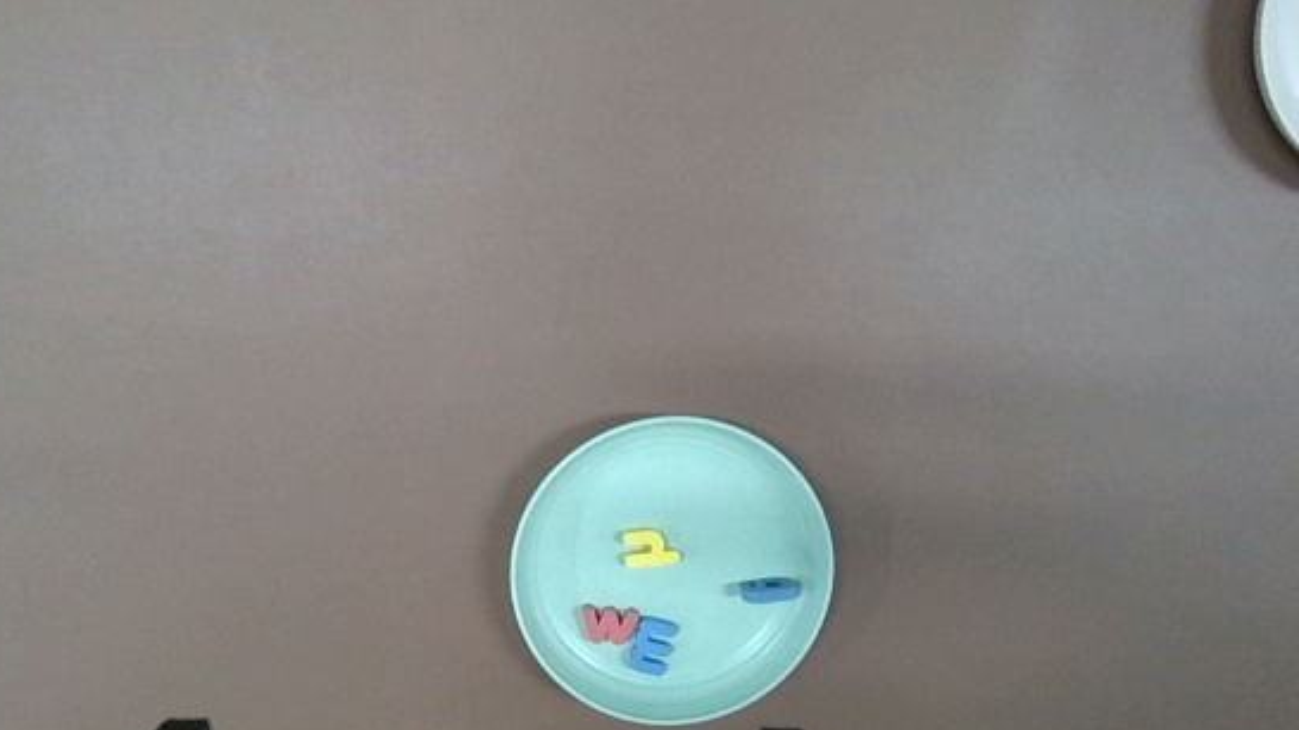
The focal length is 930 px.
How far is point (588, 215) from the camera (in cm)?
55.7
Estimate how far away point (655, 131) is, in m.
0.55
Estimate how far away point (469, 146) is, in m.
0.55
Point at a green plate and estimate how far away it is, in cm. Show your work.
Pixel: (672, 624)
Edge pixels: (512, 570), (833, 570)
Size in the image = 833 − 512 = 321 px
Real size ≈ 19.8 cm
Distance = focal length × real size / size in the image = 930 × 19.8 / 321 = 57.4 cm
